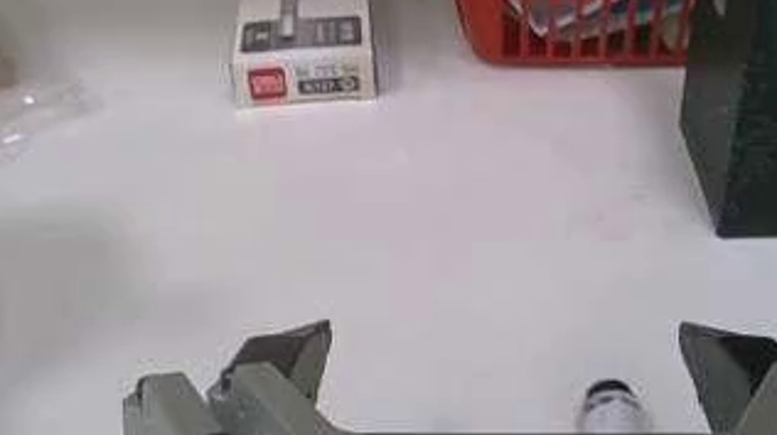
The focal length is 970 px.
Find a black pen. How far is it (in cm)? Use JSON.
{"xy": [608, 399], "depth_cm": 26.3}
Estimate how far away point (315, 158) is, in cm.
36.6
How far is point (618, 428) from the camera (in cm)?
25.7
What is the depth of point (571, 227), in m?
0.33
